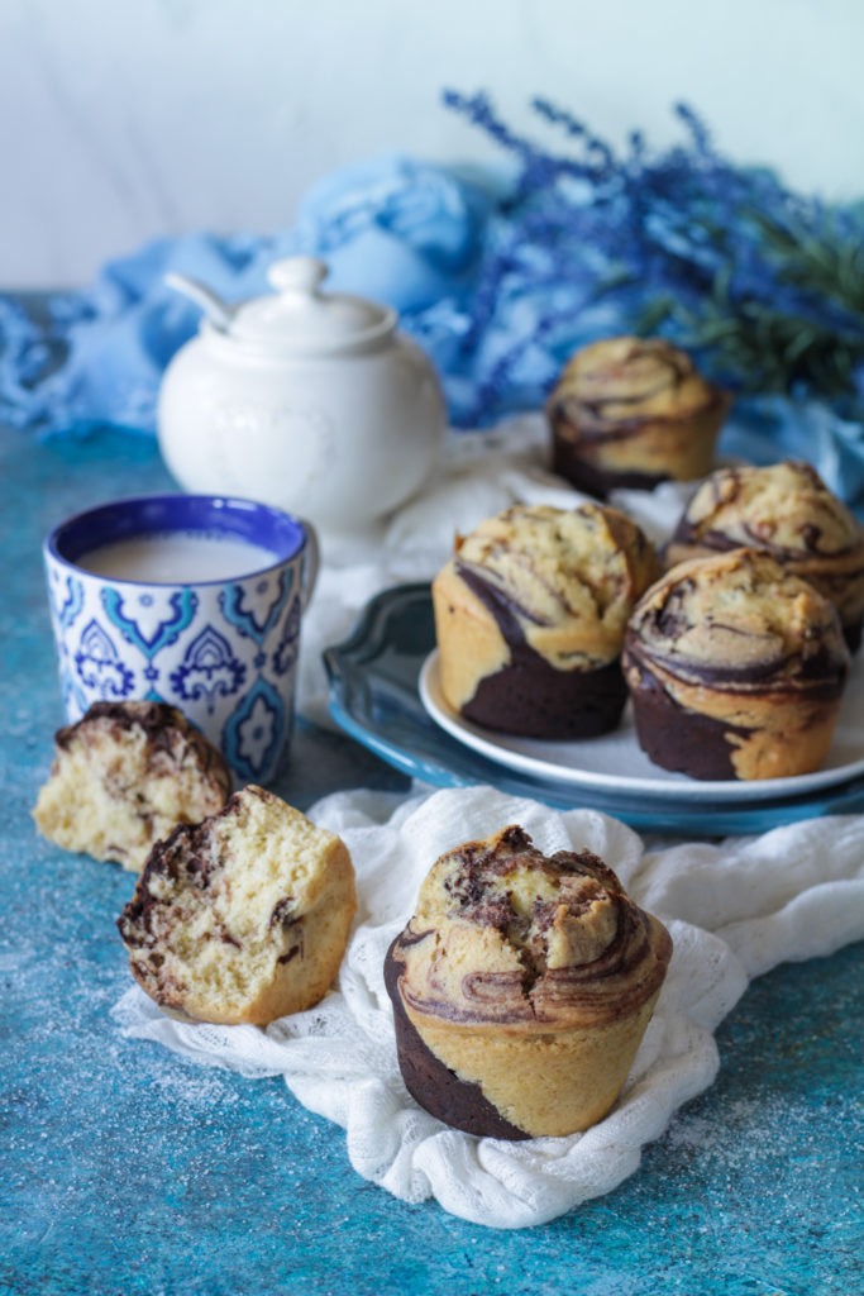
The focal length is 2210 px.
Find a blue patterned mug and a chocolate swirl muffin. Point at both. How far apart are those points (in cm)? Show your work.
Blue patterned mug: at (186, 614), depth: about 67.5 cm
Chocolate swirl muffin: at (523, 989), depth: about 55.7 cm
Gap across the image: about 13.7 cm
Depth gap = 67.5 - 55.7 = 11.8 cm
Straight-line distance = sqrt(gap across the image^2 + depth gap^2) = sqrt(13.7^2 + 11.8^2) = 18.1 cm
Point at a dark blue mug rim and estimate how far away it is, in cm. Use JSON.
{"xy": [176, 520], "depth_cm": 73.7}
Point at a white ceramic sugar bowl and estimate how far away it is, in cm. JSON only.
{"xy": [301, 401], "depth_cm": 82.9}
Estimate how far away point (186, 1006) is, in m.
0.606
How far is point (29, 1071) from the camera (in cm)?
60.0
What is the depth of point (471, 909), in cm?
56.8
